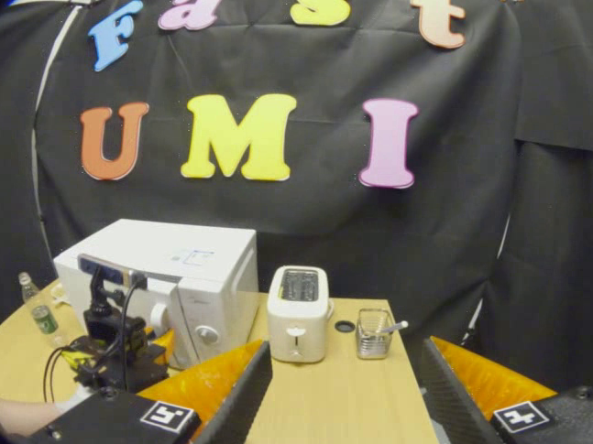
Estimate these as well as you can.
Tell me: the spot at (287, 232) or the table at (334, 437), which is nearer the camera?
the table at (334, 437)
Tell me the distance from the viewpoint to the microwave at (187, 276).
about 19.0 in
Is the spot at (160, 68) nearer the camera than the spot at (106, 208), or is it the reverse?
the spot at (160, 68)
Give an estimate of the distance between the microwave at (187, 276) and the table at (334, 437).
about 16.2 in
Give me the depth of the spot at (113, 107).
about 33.0 in
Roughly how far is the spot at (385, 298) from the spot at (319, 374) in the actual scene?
about 19.2 in
